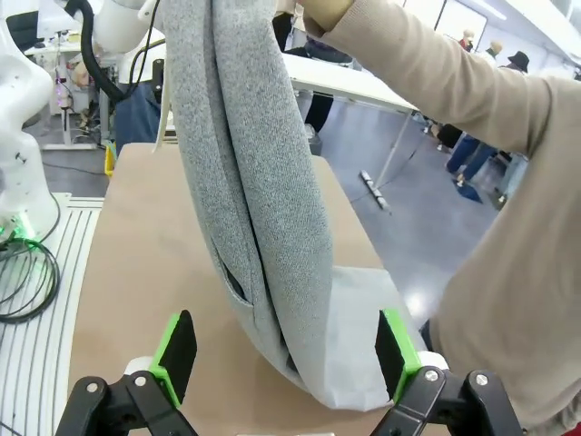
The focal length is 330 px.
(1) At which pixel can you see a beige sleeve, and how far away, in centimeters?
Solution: [436, 82], 34.2 cm
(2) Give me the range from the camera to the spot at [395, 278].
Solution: 192.3 cm
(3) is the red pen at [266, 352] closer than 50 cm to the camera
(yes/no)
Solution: no red pen in this image
